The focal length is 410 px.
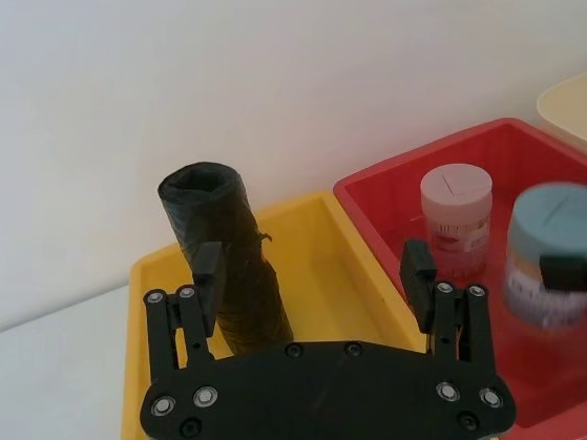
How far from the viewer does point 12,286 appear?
408 millimetres

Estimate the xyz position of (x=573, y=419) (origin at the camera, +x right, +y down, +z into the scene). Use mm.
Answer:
(125, 89, 180)

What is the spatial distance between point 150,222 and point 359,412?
34.9cm

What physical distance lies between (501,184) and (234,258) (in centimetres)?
29.6

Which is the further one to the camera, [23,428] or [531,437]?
[23,428]

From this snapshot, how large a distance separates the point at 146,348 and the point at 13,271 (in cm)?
20.1

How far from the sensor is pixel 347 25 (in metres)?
0.35

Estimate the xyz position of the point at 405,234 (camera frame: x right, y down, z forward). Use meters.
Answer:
(0.108, 0.014, 0.394)

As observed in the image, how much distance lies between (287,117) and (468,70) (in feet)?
0.65

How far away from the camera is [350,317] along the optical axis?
340 millimetres

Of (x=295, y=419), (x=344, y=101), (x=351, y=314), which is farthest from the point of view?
(x=344, y=101)

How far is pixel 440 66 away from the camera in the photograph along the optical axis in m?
0.40

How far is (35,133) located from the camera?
1.062ft

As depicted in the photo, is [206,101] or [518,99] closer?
[206,101]

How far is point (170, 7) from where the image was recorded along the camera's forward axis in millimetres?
304

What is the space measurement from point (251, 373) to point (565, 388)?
24.0cm

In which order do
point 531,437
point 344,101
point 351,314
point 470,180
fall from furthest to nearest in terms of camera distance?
point 344,101 > point 351,314 > point 470,180 > point 531,437

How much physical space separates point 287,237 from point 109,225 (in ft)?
0.56

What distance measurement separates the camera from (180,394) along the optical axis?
0.347 ft

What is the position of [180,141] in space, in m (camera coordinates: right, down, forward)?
(-0.098, -0.068, 0.359)

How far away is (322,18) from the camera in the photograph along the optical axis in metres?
0.34

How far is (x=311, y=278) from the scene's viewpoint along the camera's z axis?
1.265 feet

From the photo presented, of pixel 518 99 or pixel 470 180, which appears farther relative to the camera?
pixel 518 99
